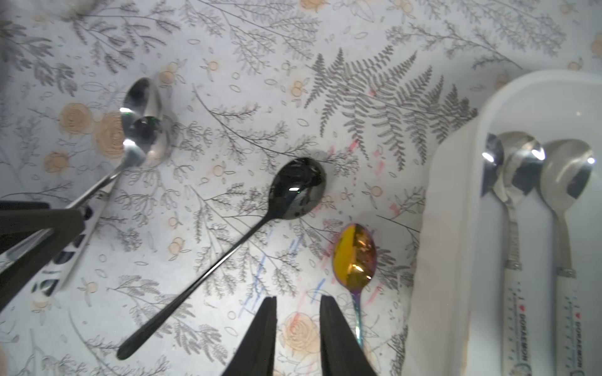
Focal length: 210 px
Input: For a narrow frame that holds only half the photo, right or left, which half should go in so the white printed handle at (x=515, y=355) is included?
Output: Right.
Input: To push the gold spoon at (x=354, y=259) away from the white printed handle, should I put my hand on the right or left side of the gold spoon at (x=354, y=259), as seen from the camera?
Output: Right.
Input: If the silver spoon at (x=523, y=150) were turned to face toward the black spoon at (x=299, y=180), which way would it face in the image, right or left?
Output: Left.
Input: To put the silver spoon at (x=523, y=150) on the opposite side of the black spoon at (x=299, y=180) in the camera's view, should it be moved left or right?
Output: Left.
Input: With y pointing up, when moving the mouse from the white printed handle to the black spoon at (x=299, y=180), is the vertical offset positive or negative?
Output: Positive.
